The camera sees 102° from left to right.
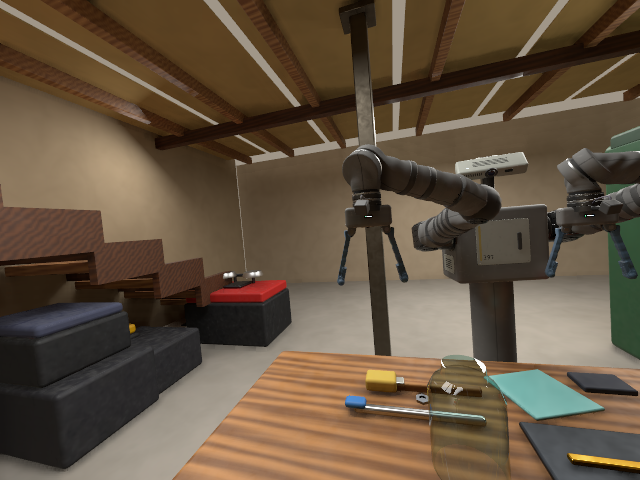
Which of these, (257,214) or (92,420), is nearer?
(92,420)

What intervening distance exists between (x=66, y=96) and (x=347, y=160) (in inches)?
154.69

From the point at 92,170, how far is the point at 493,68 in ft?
15.45

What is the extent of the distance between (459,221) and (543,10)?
111.73 inches

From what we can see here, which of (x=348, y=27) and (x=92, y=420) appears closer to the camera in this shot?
(x=92, y=420)

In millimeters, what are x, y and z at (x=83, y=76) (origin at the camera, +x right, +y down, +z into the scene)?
(-2320, -1604, 2558)

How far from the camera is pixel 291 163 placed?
20.487 ft

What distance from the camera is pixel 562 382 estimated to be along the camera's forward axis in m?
0.66

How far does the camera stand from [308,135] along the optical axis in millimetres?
4687

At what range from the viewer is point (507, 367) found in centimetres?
74.8

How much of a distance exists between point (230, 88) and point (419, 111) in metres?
2.80

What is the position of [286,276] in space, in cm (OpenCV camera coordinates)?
(-83.2, 90.6, 647.4)

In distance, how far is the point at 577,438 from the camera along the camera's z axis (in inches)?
19.16

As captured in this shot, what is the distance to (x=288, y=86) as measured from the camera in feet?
9.98

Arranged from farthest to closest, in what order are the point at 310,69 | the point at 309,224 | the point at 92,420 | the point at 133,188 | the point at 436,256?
the point at 309,224 > the point at 436,256 > the point at 133,188 > the point at 310,69 > the point at 92,420

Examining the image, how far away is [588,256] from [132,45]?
285.08 inches

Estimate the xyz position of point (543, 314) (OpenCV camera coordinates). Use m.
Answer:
(2.741, 0.914, 3.198)

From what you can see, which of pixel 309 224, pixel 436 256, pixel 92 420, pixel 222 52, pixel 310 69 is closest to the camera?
pixel 92 420

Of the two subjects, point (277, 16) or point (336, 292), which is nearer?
point (277, 16)

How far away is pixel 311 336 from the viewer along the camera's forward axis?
123.06 inches

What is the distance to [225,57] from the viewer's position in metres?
2.46

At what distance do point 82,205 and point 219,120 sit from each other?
2007mm

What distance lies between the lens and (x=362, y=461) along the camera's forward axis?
1.607 ft
